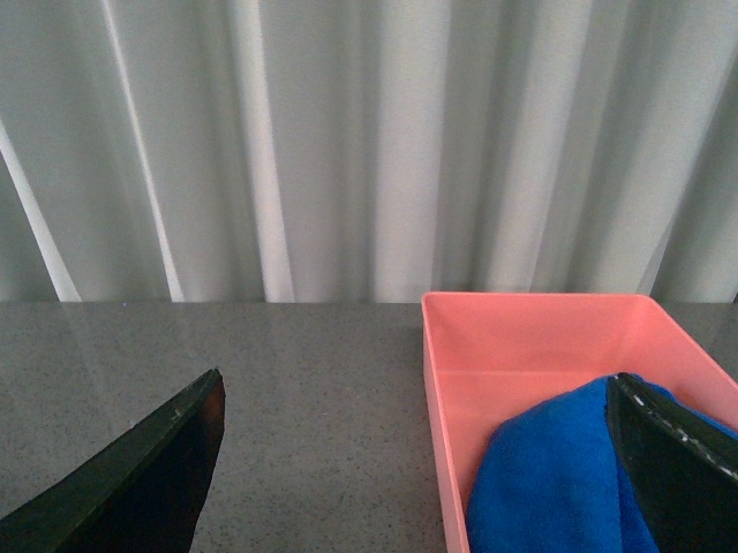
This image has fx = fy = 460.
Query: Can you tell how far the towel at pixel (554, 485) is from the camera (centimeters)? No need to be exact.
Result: 32 cm
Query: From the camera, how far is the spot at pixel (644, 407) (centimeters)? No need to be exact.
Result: 9 cm
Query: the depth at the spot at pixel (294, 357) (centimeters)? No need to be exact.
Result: 55 cm
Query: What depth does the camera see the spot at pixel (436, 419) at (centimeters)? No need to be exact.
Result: 37 cm
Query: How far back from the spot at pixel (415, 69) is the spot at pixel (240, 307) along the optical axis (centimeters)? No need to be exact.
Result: 14 cm
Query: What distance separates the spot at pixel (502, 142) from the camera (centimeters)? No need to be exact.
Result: 57 cm
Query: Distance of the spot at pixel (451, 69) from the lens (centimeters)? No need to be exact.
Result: 52 cm
